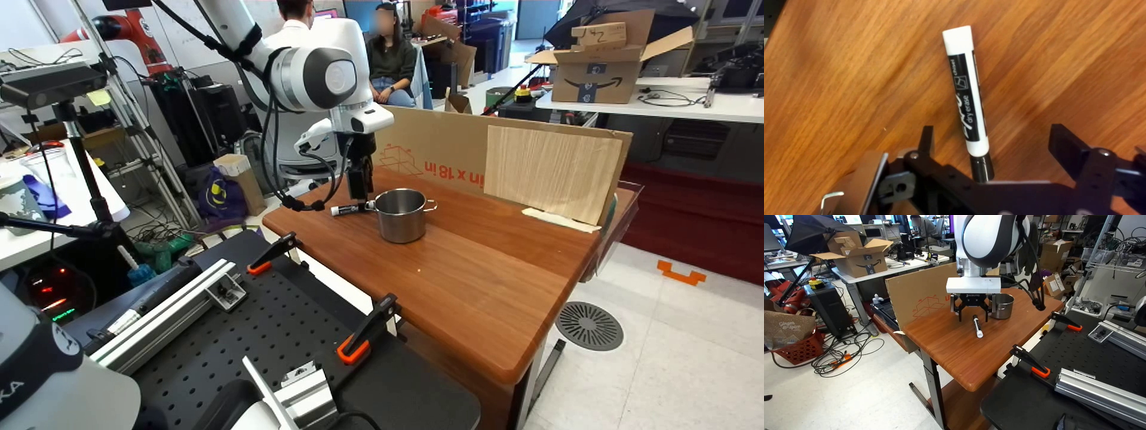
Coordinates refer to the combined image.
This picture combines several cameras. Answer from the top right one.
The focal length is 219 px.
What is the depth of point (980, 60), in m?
0.16
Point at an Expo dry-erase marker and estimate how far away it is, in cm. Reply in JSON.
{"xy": [968, 96], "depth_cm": 15.1}
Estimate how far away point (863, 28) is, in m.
0.15
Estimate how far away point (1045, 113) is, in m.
0.17
